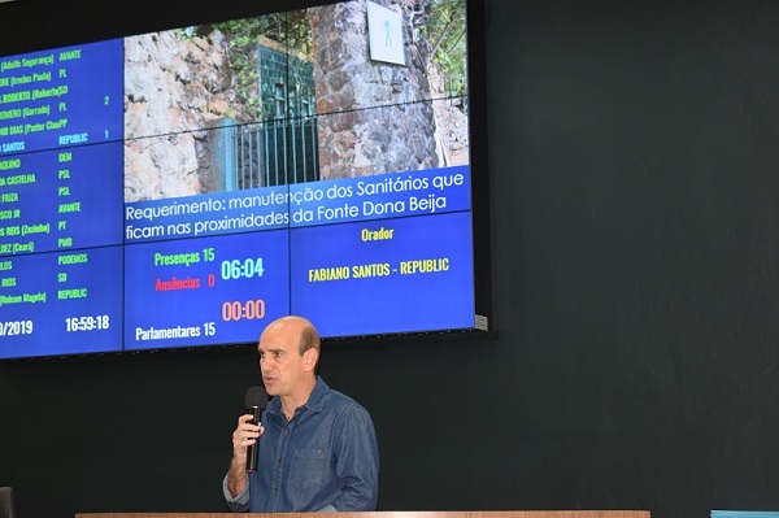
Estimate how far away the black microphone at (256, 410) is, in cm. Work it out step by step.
Opposite edges: (254, 385), (254, 472)
Actual size parallel to the image plane ≈ 25.0 cm
Size in the image = 472 - 385 = 87 px
Focal length ≈ 1620 px
Depth = focal length * actual size / size in the image = 1620 * 25.0 / 87 = 465.5 cm
